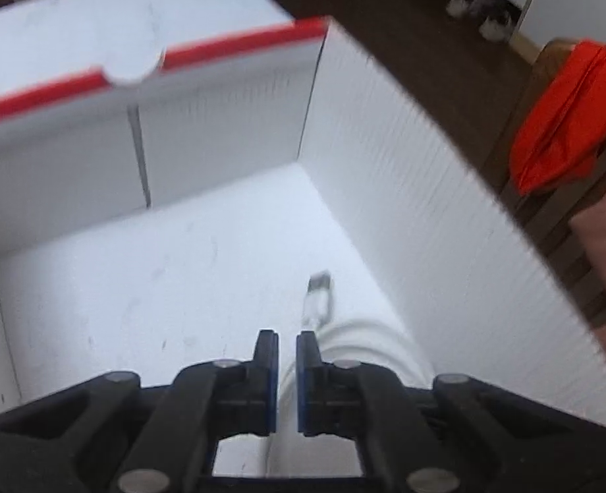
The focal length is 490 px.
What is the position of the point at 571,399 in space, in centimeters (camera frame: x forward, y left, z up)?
(15.3, -9.7, -5.6)

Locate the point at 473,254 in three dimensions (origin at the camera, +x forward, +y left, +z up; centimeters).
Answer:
(18.1, -6.5, -0.3)

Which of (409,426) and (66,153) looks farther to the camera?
(66,153)

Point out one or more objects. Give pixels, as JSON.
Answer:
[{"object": "cable", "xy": [367, 338]}]

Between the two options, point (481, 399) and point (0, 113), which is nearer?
point (481, 399)

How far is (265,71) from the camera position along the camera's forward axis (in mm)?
221

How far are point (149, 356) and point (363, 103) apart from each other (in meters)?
0.15

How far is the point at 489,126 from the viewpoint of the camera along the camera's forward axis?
1.49 m

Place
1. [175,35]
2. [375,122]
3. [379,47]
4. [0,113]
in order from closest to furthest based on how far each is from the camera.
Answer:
1. [0,113]
2. [375,122]
3. [175,35]
4. [379,47]

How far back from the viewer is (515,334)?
0.17 metres

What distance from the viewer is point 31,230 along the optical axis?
0.23 meters

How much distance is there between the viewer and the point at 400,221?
0.22 metres

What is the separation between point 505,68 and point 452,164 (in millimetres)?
1814

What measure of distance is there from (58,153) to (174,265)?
8.7 cm

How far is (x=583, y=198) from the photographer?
1.665ft

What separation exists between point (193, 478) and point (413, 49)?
1.82m

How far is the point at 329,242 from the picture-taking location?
0.27m

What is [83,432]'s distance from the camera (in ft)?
0.23
